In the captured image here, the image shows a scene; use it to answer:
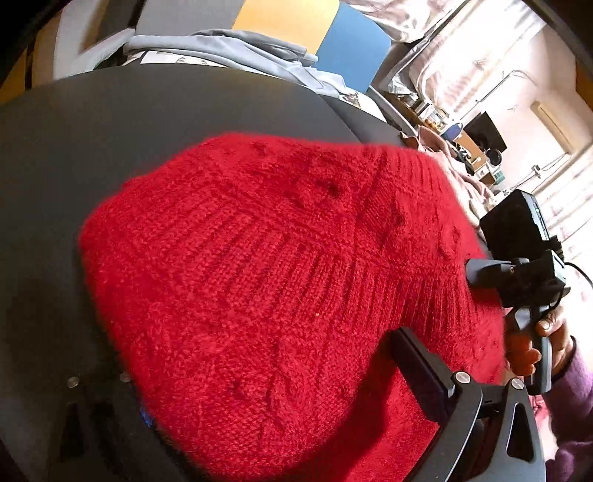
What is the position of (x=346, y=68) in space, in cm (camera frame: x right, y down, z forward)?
(24.5, -89.3, 77.2)

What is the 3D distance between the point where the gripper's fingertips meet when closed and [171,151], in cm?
17.5

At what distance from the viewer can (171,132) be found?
0.176 metres

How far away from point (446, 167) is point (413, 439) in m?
0.684

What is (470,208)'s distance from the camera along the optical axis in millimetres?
487

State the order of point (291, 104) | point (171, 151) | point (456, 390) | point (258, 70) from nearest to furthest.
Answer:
1. point (456, 390)
2. point (171, 151)
3. point (291, 104)
4. point (258, 70)

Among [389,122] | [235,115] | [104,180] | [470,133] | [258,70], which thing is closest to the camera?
[104,180]

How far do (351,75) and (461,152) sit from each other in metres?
1.238

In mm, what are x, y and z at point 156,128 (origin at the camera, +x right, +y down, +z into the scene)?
(-136, -130, 169)

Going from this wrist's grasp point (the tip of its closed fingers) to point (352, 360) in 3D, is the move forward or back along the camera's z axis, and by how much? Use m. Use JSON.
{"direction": "back", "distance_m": 0.039}

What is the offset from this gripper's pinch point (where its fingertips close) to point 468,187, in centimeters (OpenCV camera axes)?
(55.8, -26.4, 41.6)

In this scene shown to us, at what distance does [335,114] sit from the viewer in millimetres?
358

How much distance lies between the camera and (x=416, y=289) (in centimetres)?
11.0

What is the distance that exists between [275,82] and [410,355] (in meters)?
0.463

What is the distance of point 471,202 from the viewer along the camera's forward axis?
0.500 m

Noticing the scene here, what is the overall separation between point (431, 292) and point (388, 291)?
0.029 m

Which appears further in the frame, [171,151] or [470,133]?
[470,133]

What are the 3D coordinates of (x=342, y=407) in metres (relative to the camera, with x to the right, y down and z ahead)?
(0.021, 0.064, 0.083)

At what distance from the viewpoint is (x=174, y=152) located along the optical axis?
0.548ft

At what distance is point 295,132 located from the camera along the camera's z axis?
0.863 feet

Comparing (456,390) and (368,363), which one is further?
(368,363)

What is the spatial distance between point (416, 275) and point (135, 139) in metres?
0.251

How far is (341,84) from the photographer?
70.6 centimetres

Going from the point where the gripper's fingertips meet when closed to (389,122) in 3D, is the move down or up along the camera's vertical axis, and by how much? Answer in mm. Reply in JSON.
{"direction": "up", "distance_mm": 702}

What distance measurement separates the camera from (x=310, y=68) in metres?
0.678

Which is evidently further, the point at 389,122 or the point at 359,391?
the point at 389,122

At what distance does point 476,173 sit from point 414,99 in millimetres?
1095
